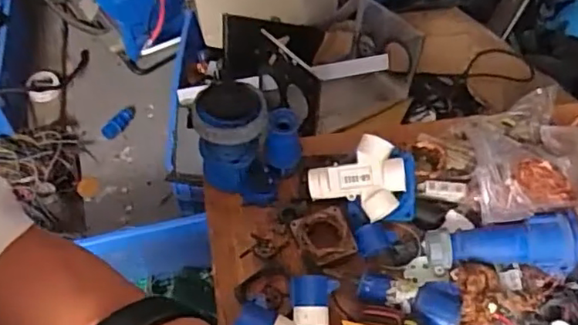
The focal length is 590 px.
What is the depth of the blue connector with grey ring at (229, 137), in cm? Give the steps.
Opposite edges: (231, 81), (231, 193)
True size ≈ 17.8 cm
Size in pixels = 193 - 81 = 112 px
Depth = focal length × true size / size in pixels = 590 × 17.8 / 112 = 93.8 cm
